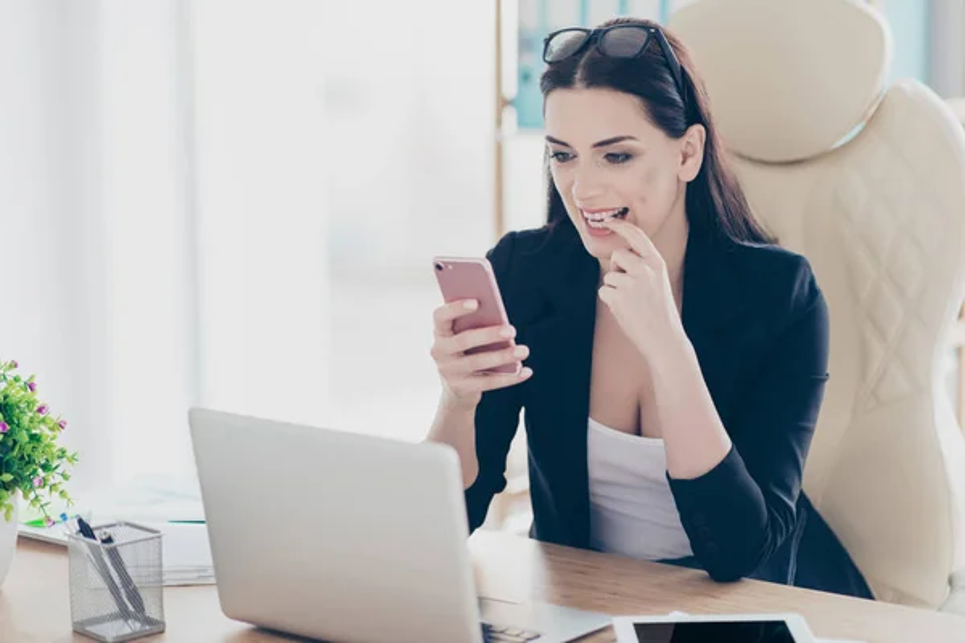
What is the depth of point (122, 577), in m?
2.48
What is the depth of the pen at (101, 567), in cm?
248.5
